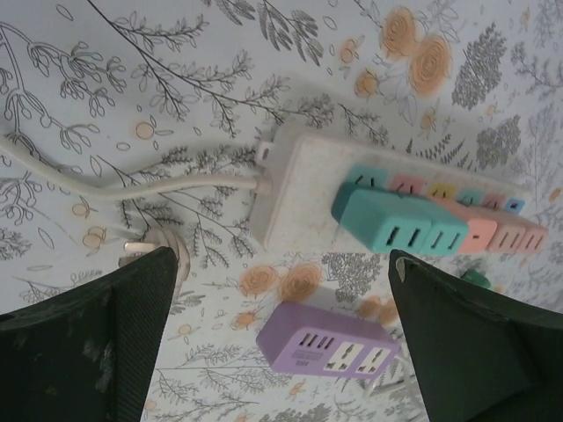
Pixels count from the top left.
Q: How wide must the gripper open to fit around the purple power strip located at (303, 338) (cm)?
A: 5.6
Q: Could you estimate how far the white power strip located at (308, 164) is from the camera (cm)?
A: 20.1
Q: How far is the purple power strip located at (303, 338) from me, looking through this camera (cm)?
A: 27.8
